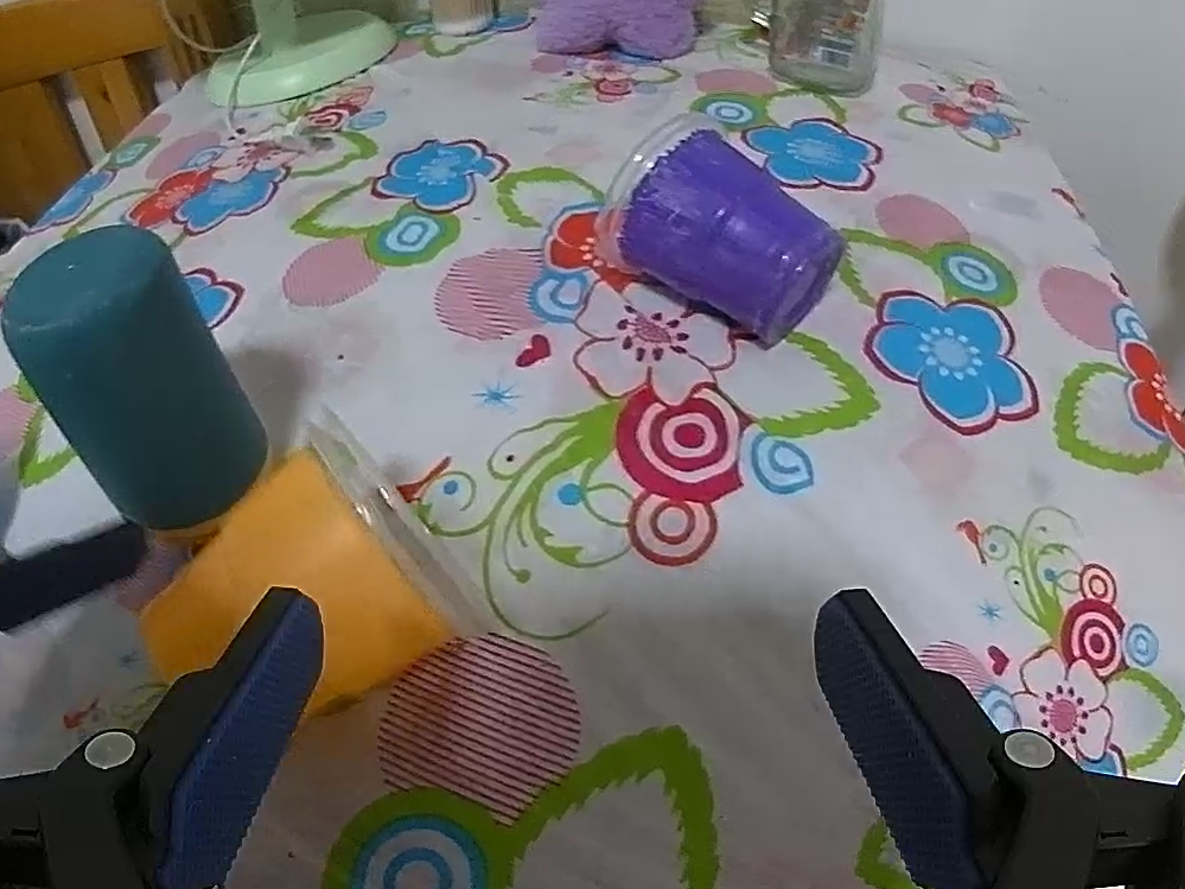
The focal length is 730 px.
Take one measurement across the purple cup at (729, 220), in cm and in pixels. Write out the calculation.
Actual size: about 6.1 cm
Opposite edges: (676, 294), (766, 171)
Apparent size = sqrt((766 - 676)^2 + (294 - 171)^2) = 152 px
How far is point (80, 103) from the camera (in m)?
0.706
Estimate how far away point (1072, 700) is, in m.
0.175
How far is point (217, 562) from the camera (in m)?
0.169
